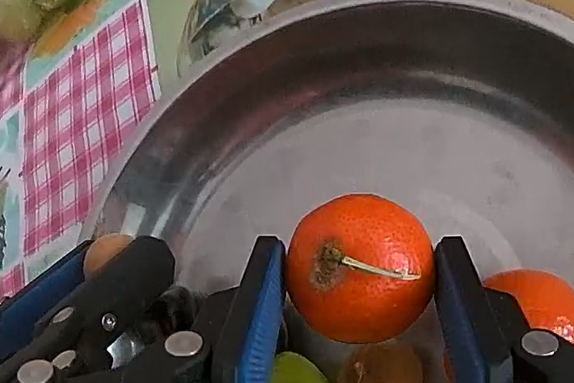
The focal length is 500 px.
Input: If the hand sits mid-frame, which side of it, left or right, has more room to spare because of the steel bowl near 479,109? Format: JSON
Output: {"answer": "left"}
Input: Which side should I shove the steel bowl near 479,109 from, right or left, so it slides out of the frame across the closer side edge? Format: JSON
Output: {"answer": "left"}
